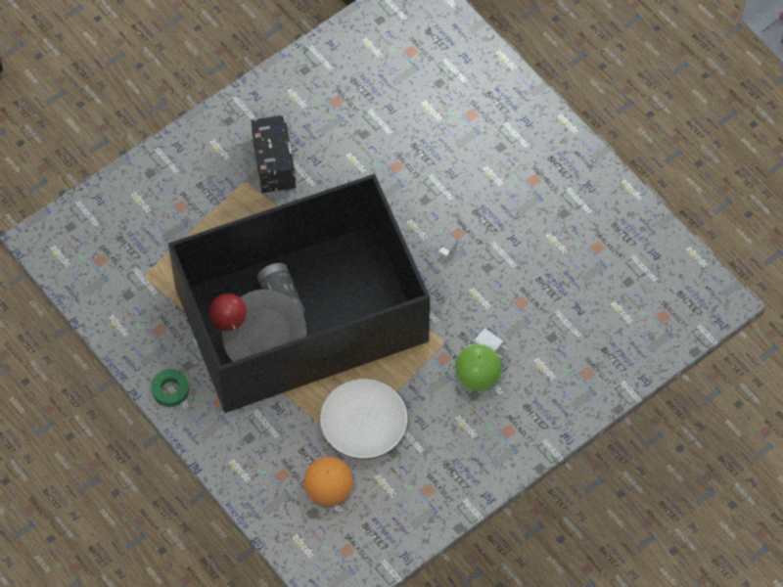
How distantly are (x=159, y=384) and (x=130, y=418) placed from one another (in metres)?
1.015

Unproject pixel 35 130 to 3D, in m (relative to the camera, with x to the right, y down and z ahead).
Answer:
(-0.801, -0.367, 5.721)

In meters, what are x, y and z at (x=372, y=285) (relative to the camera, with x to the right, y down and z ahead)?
(-0.034, -0.015, 4.500)

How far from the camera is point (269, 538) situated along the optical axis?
4283 millimetres

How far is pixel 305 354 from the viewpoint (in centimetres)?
431.0

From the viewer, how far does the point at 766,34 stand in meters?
5.825

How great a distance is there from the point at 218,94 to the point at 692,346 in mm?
993

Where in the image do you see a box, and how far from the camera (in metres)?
[273,154], 4.549 metres

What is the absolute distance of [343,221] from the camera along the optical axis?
450.4 centimetres

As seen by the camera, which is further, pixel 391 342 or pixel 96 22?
pixel 96 22

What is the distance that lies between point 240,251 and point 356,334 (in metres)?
0.288

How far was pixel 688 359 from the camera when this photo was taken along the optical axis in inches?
174.68

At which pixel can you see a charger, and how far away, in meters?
(489, 340), 4.434 meters

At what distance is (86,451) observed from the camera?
5.357 meters

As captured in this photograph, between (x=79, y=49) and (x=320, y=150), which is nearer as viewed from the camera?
(x=320, y=150)

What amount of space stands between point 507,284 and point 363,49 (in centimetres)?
55.7

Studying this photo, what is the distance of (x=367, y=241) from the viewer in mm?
4541

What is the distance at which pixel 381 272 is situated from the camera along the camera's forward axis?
4.512 meters
